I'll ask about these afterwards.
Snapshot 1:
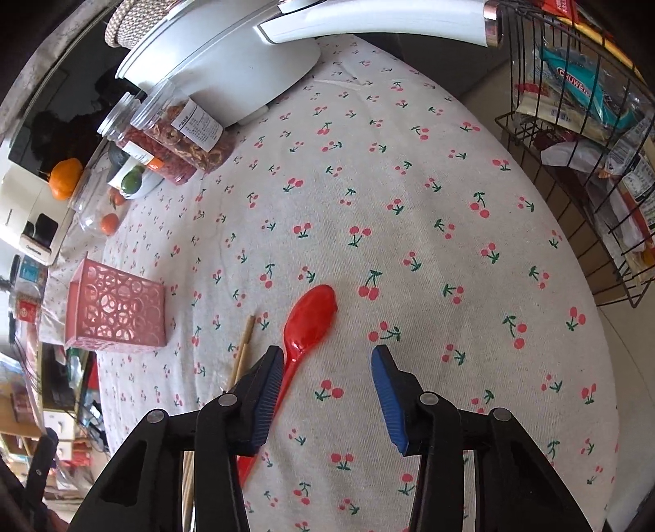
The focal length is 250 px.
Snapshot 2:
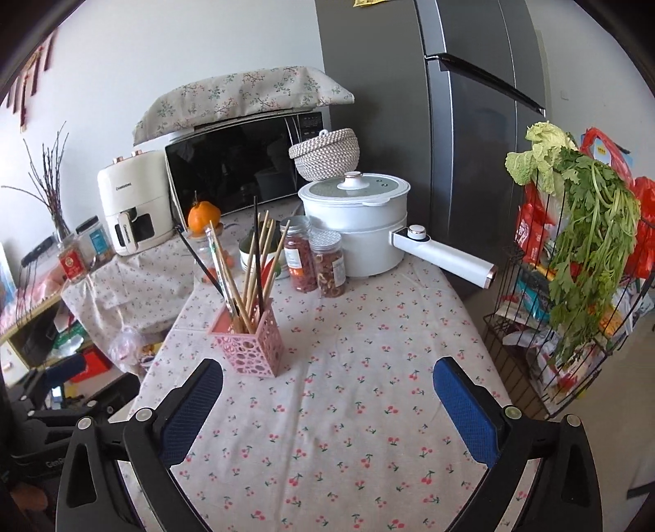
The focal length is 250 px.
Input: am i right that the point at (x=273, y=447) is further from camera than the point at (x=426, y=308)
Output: No
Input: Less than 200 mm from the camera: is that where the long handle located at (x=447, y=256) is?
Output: No
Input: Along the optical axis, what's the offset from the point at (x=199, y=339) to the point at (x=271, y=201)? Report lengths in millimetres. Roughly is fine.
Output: About 258 mm further away.
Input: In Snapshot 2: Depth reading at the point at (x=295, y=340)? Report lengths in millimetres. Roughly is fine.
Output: Approximately 415 mm.
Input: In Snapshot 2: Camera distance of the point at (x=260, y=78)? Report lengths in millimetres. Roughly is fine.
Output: I'd estimate 459 mm.
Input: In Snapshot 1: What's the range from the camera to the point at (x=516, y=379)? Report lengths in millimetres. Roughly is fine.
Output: About 97 mm.
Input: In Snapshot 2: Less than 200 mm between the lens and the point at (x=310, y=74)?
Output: No
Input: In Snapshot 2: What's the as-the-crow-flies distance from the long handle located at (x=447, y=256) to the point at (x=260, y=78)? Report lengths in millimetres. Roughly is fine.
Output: Estimated: 611 mm.
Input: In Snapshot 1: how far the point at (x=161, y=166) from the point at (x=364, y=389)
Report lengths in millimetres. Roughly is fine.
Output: It comes to 315 mm.
